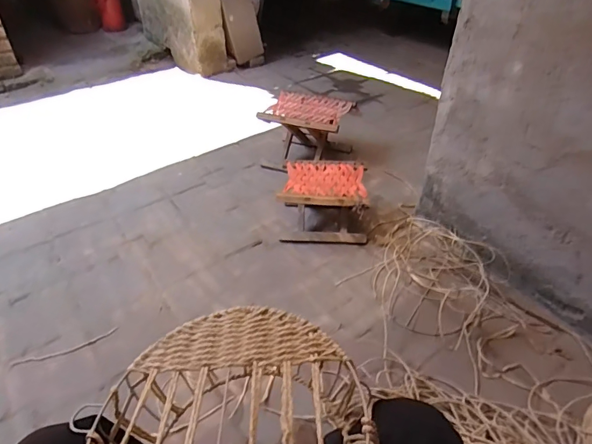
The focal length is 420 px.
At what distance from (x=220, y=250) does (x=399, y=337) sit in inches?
24.21

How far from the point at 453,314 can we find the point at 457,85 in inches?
23.77

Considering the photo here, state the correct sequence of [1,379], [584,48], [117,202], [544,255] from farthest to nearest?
[117,202]
[544,255]
[1,379]
[584,48]

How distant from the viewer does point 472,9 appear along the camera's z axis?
3.312 feet

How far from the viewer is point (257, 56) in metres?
2.661

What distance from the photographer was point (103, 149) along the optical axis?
1895 millimetres

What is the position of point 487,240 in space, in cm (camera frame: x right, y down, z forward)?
(55.9, 5.3, 122.5)

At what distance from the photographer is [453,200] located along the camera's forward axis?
4.241 feet

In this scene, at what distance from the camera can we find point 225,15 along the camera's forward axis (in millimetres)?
2448

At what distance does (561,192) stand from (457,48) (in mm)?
441

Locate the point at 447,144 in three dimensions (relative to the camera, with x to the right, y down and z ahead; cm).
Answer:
(44.2, -22.5, 122.4)

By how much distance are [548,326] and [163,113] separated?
195.5 centimetres

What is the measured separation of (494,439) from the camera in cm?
87.7

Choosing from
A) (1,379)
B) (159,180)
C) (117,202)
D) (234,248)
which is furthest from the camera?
(159,180)

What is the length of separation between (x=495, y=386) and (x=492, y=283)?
1.107 feet

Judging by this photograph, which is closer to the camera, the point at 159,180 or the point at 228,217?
the point at 228,217

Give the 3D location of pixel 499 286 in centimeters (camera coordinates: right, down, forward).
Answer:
(59.9, 19.1, 123.7)

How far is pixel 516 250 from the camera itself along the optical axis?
1.177 m

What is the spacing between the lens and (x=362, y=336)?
42.59 inches

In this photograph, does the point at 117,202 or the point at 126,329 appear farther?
the point at 117,202

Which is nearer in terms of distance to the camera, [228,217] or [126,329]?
[126,329]

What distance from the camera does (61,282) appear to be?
123.6 centimetres

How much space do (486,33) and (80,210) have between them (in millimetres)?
1351
